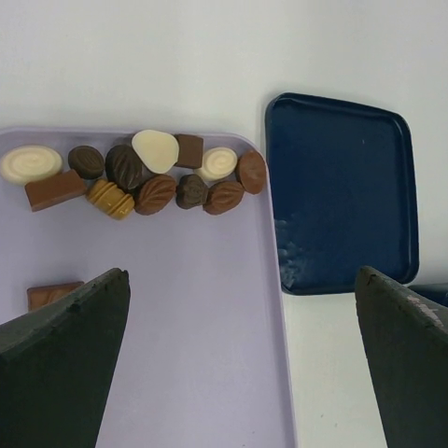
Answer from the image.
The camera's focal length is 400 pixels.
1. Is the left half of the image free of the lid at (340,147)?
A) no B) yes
B
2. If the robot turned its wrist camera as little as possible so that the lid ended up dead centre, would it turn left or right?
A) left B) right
B
